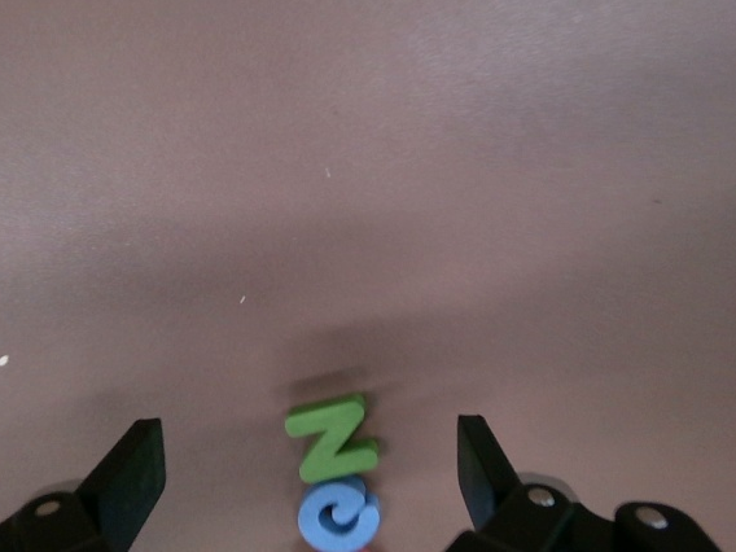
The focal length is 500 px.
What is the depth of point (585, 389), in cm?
19.8
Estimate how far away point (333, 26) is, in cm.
17.9
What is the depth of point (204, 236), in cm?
19.2
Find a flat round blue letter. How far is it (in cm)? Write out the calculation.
Position in the image: (337, 513)
Edges: (298, 513), (379, 513)
Span in the image = 379 - 298 = 81 px
Real span ~ 3.3 cm
Depth = focal length * real span / span in the image = 500 * 3.3 / 81 = 20.4 cm
